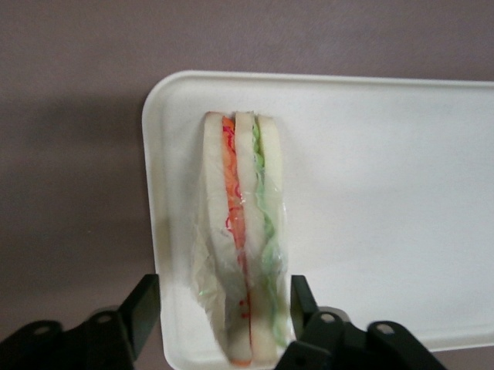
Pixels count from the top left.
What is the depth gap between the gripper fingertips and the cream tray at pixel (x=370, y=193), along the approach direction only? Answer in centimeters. 9.4 cm
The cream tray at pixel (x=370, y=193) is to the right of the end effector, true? yes
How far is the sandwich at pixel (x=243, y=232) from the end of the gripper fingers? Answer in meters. 0.031 m
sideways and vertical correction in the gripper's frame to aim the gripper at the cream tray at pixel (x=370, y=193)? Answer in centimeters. right by 11.5 cm / up by 3.3 cm
